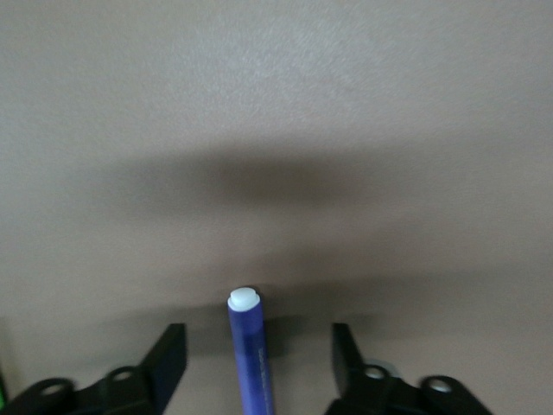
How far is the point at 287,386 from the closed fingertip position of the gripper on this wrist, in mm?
33

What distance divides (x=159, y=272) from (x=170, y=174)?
0.048 metres

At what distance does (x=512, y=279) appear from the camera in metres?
0.154

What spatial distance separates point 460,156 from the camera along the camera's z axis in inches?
5.55

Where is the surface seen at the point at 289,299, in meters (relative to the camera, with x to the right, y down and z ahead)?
(0.005, 0.042, 0.160)

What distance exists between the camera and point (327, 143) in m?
0.141

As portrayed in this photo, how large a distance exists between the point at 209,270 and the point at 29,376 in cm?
11.6

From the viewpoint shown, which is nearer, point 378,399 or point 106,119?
point 378,399

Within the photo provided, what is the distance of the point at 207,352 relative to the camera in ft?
0.552

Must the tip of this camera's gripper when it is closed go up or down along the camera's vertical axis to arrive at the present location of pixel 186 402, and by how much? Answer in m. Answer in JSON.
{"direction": "down", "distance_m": 0.039}

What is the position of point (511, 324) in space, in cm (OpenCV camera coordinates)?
(11.2, 5.5, 16.0)

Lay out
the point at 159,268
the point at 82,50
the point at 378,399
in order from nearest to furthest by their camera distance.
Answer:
the point at 378,399 → the point at 82,50 → the point at 159,268

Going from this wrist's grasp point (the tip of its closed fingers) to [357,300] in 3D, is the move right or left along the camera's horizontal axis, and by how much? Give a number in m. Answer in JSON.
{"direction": "right", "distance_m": 0.047}

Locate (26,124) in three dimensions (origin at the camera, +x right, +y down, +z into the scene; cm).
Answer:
(-10.8, -3.7, 14.2)

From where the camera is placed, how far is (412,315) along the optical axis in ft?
0.525

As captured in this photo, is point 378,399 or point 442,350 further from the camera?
point 442,350

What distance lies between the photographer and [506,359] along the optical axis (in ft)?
0.541

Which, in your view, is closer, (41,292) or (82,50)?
(82,50)

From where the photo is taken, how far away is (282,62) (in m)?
0.133

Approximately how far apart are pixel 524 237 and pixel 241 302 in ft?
0.428

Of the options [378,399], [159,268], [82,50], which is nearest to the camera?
[378,399]

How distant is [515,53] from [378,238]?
0.091m

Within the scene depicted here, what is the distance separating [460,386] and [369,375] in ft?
0.089

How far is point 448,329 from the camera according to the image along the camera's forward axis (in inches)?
6.36

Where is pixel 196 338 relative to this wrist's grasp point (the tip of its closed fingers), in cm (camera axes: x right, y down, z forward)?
(-3.1, 0.1, 0.2)

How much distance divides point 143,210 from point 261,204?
0.054 metres

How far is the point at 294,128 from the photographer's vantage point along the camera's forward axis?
140 millimetres
